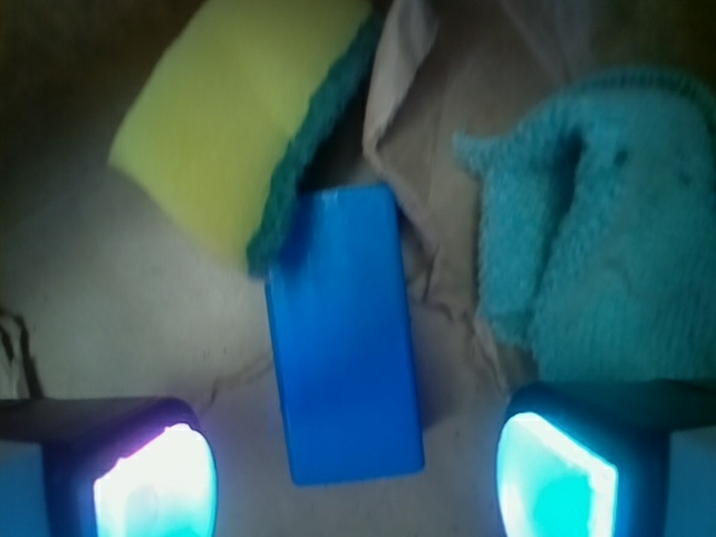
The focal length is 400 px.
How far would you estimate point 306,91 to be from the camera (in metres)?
0.069

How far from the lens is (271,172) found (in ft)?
0.214

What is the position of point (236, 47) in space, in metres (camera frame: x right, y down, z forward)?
(-0.019, -0.035, 0.062)

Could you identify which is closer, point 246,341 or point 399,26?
point 399,26

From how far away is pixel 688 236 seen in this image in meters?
0.077

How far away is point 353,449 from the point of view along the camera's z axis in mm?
84

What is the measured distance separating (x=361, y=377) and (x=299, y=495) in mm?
39

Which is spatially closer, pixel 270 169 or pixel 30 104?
pixel 270 169

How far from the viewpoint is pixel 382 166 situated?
8.1 cm

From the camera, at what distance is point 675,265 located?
78 mm

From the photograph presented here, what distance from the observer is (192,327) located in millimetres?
99

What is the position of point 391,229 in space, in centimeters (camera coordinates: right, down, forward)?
(0.7, -0.8, 8.4)

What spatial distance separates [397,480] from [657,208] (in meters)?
0.084

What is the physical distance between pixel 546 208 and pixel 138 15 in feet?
0.317

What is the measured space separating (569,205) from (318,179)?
54 millimetres

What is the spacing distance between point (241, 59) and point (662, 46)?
0.091 m

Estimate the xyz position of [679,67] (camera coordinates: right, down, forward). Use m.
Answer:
(0.072, -0.045, 0.084)

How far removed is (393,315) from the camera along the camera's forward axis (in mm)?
84

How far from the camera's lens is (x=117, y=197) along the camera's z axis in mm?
99

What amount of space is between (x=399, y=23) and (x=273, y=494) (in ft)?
0.353
